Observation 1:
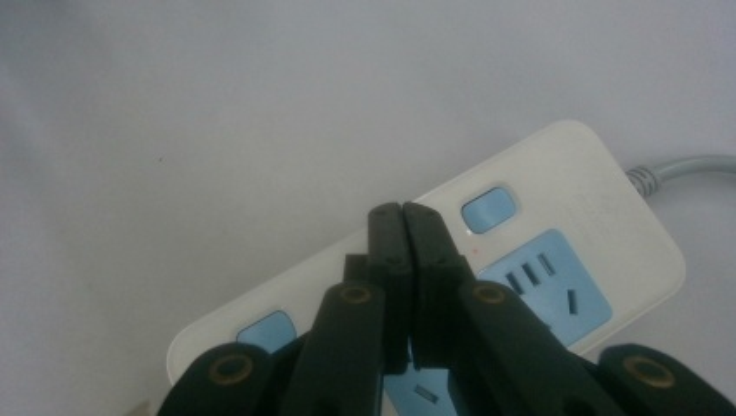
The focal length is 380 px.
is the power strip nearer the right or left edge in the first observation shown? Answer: right
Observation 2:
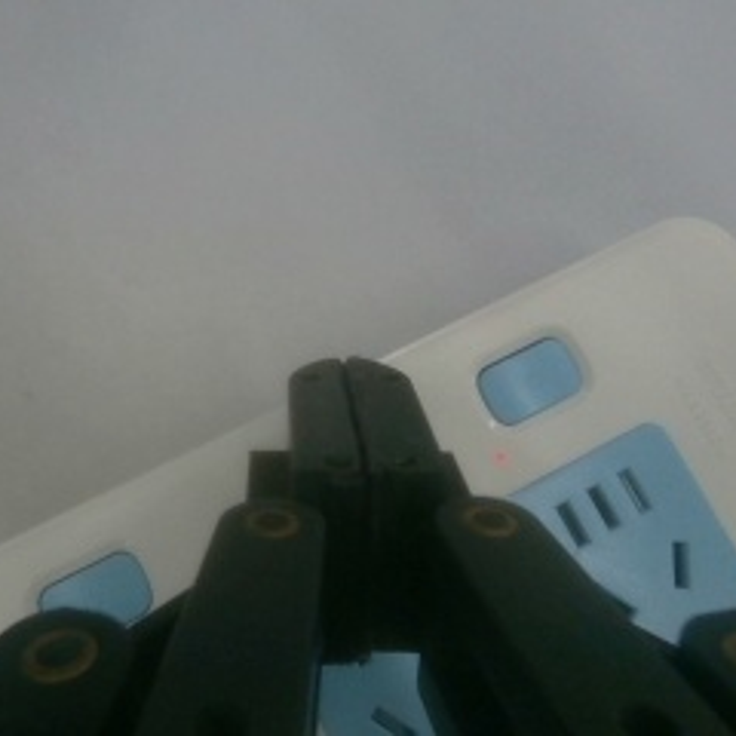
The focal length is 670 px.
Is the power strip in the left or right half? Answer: right
